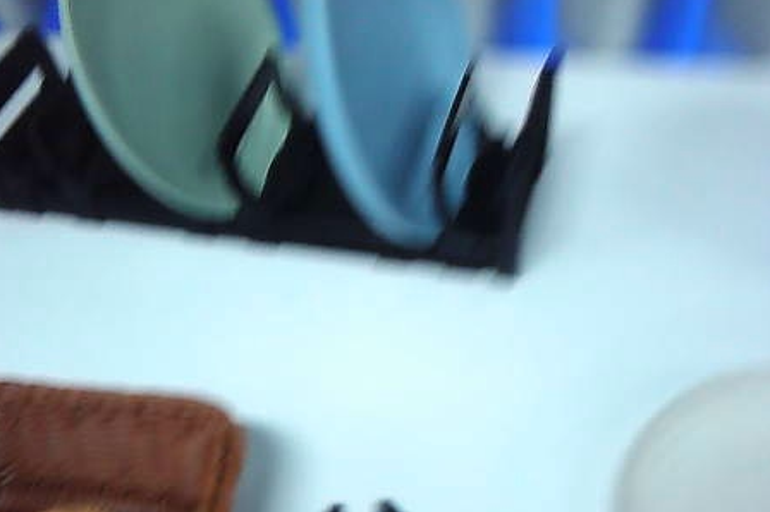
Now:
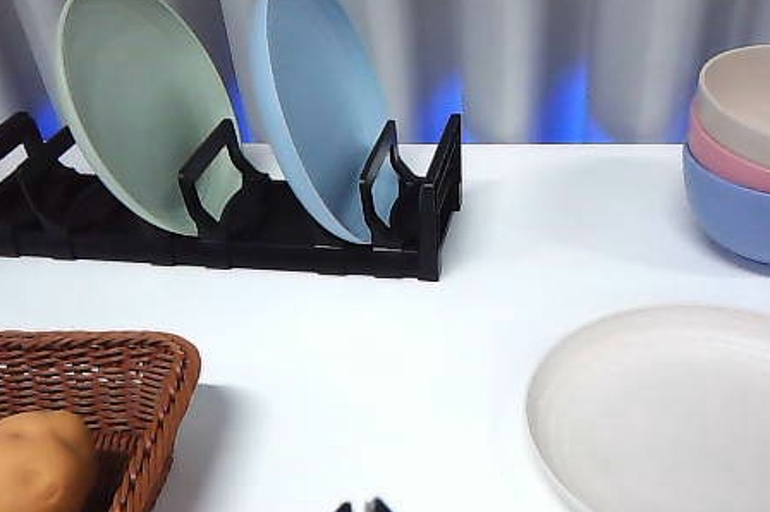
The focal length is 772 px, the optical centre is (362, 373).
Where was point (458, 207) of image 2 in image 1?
[543, 170]
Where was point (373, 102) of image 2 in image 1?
[449, 41]
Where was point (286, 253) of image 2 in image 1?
[339, 234]
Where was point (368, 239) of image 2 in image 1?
[436, 227]
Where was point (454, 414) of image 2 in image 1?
[532, 480]
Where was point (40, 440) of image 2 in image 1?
out of view
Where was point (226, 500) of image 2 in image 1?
out of view
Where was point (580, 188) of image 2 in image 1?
[695, 139]
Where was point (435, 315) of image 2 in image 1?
[513, 329]
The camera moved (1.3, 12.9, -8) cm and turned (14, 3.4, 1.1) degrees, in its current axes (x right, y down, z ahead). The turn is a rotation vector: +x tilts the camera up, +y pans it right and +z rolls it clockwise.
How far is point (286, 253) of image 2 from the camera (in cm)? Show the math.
In image 1: (339, 234)
Lens distortion: small
With the camera's turn undone = (339, 234) rotated by (-14, -3.4, -1.1) degrees = (293, 425)
Shift in y = 425 - 253 = 172 px
Pixels from centre = 425 - 373 = 52 px
Depth = (focal length · move down - pixels from centre · move ahead) / shift = (772 · 12.9 - 52 · (-8)) / 172 = (9958.8 - (-416)) / 172 = 10374.8 / 172 = 60.3 cm
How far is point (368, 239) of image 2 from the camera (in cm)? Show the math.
In image 1: (436, 227)
Lens distortion: small
With the camera's turn undone = (436, 227) rotated by (-14, -3.4, -1.1) degrees = (388, 417)
Shift in y = 417 - 239 = 178 px
Pixels from centre = 417 - 373 = 44 px
Depth = (focal length · move down - pixels from centre · move ahead) / shift = (772 · 12.9 - 44 · (-8)) / 178 = (9958.8 - (-352)) / 178 = 10310.8 / 178 = 57.9 cm
